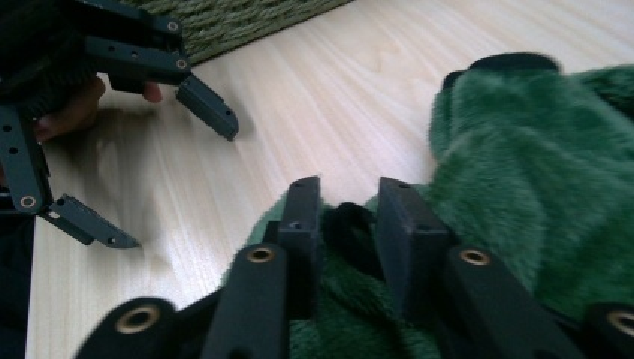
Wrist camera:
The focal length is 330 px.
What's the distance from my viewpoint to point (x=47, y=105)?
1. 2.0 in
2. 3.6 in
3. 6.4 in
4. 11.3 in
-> 3
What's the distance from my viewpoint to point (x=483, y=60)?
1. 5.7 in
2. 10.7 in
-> 1
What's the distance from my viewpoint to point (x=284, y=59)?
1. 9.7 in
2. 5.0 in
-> 1
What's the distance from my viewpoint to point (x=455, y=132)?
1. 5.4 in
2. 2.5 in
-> 1
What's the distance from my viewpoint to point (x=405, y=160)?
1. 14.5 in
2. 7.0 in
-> 2
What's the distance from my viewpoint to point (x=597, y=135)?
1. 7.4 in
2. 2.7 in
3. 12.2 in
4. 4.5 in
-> 4
